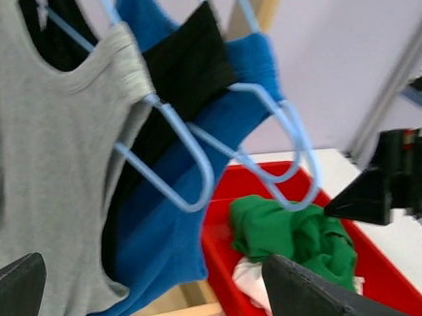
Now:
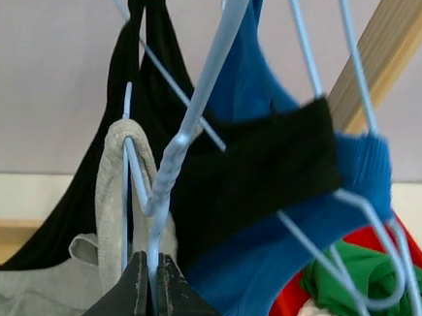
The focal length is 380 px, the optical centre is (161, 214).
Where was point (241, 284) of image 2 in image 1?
[169, 215]
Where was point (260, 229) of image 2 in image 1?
[177, 152]
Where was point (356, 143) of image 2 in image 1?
[242, 43]
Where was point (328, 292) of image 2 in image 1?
[257, 243]
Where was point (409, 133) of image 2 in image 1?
[306, 101]
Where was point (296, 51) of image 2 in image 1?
hidden
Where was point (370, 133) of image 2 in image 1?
[252, 32]
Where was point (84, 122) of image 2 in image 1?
out of view
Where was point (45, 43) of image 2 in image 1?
out of view
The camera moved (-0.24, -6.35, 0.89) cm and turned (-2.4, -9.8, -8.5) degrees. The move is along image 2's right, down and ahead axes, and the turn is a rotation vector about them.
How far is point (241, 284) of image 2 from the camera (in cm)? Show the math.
In image 1: (169, 215)
Lens distortion: small
Corrected for the turn = (169, 215) rotated by (2.4, 9.8, 8.5) degrees = (236, 205)
Disparity in y = 205 - 284 = -79 px
Pixels from centre = 205 - 214 = -9 px
Depth = (focal length * move down - pixels from centre * move ahead) / disparity = (380 * (-6.35) - (-9) * 0.89) / (-79) = (-2413 - (-8.01)) / (-79) = -2404.99 / (-79) = 30.4 cm
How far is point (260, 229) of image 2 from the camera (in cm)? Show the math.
In image 1: (177, 152)
Lens distortion: small
Corrected for the turn = (177, 152) rotated by (2.4, 9.8, 8.5) degrees = (254, 142)
Disparity in y = 142 - 229 = -87 px
Pixels from centre = 142 - 214 = -72 px
Depth = (focal length * move down - pixels from centre * move ahead) / disparity = (380 * (-6.35) - (-72) * 0.89) / (-87) = (-2413 - (-64.08)) / (-87) = -2348.92 / (-87) = 27.0 cm
